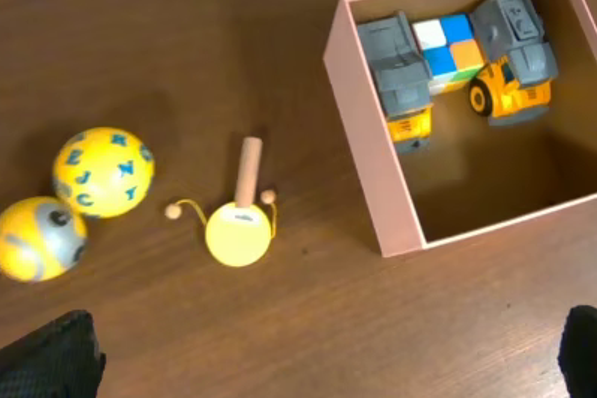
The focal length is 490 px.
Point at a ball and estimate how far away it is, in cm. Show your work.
Position in the image: (105, 160)
Edges: (103, 127), (103, 216)
Span in pixels = 216 - 127 = 89 px
Actual span ≈ 6.2 cm
Depth = focal length · actual span / span in pixels = 490 · 6.2 / 89 = 34.1 cm
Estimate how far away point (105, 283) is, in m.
0.367
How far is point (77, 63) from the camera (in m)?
0.407
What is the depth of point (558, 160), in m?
0.439
